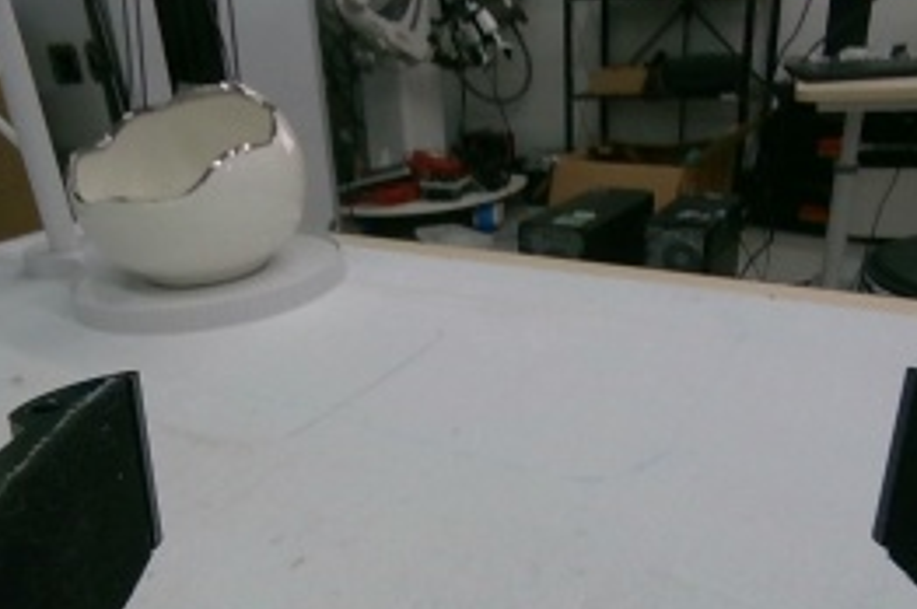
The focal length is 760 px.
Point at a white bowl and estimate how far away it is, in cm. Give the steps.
Location: (180, 229)
Edge pixels: (90, 236), (296, 148)
Size in pixels = √((296 - 90)² + (236 - 148)²) = 224 px
Actual size ≈ 12.3 cm
Distance from the camera = focal length × actual size / size in pixels = 760 × 12.3 / 224 = 41.7 cm
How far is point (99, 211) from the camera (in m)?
0.405
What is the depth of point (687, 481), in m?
0.250
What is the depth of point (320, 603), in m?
0.211
